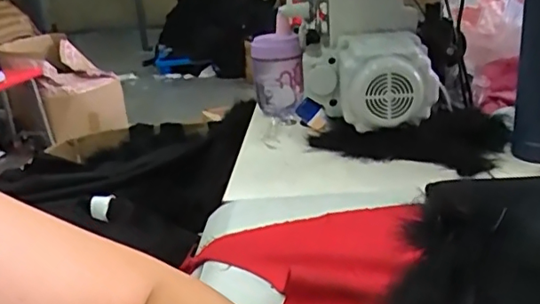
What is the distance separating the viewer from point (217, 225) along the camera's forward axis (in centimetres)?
57.4

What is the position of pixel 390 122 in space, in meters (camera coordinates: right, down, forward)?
(0.150, -0.037, 0.703)

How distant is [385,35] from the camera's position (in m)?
0.743

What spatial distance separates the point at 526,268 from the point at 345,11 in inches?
22.95

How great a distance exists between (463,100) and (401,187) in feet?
0.871

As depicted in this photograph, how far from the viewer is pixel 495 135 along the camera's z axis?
2.313ft

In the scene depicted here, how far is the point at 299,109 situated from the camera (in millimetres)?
832

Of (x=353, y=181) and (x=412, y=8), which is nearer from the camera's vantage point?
(x=353, y=181)

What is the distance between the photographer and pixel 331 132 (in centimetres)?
77.3

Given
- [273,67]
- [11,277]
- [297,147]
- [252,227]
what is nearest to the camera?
[11,277]

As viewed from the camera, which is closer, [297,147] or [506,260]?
[506,260]

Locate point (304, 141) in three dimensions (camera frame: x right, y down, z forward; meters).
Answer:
(0.047, -0.014, 0.767)

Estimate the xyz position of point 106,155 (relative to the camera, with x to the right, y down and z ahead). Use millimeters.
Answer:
(-433, 8, 1487)

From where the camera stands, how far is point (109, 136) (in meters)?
1.566

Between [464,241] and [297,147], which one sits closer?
[464,241]

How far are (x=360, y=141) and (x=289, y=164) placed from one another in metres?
0.095

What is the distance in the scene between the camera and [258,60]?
0.891 metres

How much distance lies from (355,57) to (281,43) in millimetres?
197

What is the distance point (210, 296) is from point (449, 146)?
1.420 ft

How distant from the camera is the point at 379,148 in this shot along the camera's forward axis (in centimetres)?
70.4

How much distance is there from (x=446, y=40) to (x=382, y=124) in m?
0.181

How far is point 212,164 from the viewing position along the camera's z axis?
4.273ft

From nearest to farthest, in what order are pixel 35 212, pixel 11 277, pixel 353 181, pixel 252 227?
pixel 11 277 → pixel 35 212 → pixel 252 227 → pixel 353 181
